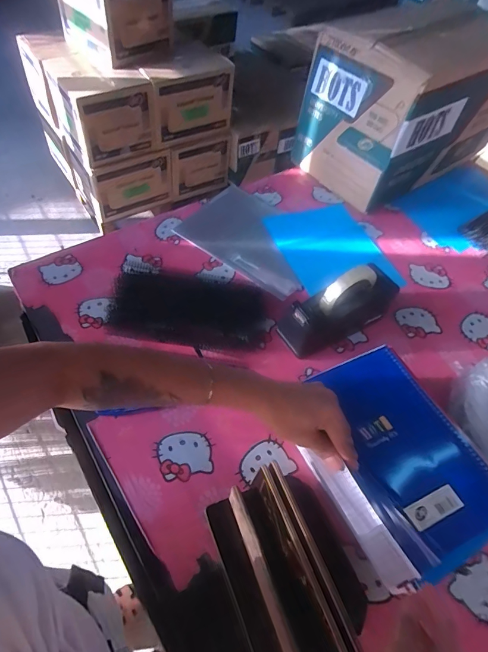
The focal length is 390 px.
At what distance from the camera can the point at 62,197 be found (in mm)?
2309

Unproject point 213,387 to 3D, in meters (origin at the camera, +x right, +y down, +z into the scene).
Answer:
(-0.035, 0.068, 0.429)

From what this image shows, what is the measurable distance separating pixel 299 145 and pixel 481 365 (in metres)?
0.724

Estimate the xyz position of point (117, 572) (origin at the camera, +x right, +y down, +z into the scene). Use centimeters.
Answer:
(-41.8, 80.7, 122.9)

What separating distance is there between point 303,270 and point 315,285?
0.135 feet

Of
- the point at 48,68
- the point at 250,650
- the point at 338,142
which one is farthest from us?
the point at 48,68

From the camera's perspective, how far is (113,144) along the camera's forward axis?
1807 mm

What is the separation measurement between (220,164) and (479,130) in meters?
1.429

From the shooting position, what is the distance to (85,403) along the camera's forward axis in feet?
1.285

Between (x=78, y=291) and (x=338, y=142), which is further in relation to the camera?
(x=338, y=142)

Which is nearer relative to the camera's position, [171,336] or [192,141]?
[171,336]

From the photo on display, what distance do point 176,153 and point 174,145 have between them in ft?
0.123

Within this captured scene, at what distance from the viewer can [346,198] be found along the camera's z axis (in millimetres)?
1028

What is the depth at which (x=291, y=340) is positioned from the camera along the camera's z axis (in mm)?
746

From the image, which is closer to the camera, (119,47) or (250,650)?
(250,650)

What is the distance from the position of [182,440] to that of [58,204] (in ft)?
7.236

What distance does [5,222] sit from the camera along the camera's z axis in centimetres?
229.3

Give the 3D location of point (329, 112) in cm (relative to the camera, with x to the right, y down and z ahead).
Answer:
(20.1, -51.5, 99.0)

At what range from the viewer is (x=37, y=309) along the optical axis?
0.717 meters

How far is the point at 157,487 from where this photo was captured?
557 millimetres

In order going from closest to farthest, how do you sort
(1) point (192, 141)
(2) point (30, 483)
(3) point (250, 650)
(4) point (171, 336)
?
(3) point (250, 650) → (4) point (171, 336) → (2) point (30, 483) → (1) point (192, 141)

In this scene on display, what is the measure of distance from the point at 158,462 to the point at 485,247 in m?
0.867

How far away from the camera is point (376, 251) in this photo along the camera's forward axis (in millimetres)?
929
